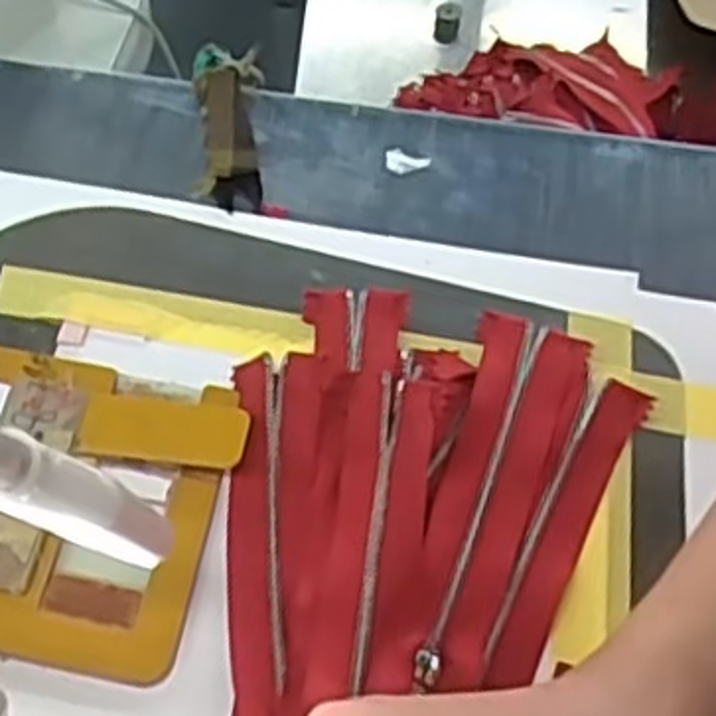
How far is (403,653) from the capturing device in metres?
0.37

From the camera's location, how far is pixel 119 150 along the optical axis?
508mm

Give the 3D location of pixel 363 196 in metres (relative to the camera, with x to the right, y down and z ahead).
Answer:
(0.003, -0.073, 0.506)

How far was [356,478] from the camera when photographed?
40.1cm

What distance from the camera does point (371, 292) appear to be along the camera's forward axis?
45.5 cm

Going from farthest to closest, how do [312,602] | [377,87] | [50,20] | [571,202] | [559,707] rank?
[377,87] → [50,20] → [571,202] → [312,602] → [559,707]

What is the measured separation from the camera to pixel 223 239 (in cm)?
48.1

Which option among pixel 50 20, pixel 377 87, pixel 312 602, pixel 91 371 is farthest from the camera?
pixel 377 87

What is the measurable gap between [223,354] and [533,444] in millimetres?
122

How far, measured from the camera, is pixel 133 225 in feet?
1.58

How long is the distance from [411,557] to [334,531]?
0.03m

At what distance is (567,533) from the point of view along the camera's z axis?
409mm

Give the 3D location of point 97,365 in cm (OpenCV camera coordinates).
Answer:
(-10.1, 0.3, 43.3)

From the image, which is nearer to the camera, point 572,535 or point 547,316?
point 572,535

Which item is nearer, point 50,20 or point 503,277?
point 503,277

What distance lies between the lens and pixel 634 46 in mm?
1101

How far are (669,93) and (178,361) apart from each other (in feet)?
1.99

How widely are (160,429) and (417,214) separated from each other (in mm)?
158

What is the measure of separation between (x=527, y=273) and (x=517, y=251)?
14mm

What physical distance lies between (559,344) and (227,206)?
15.5 cm

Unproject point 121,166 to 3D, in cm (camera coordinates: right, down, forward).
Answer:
(-10.8, -8.7, 50.1)

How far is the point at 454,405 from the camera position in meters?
0.42

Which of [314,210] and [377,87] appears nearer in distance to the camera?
[314,210]
